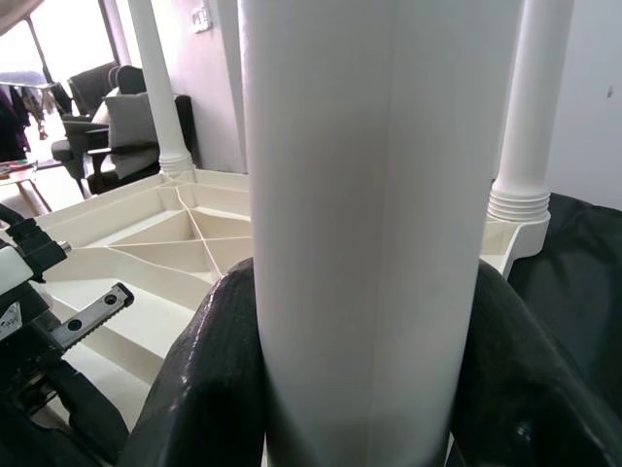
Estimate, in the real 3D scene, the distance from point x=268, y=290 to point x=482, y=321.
About 3.3 cm
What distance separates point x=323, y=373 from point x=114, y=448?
About 22.6 cm
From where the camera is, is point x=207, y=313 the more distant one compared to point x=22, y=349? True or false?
False
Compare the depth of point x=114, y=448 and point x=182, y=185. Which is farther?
Point x=182, y=185
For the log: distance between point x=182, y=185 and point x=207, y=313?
About 54.1 cm
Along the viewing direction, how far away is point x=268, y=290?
About 6.0 cm
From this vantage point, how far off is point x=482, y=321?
About 6.0 cm
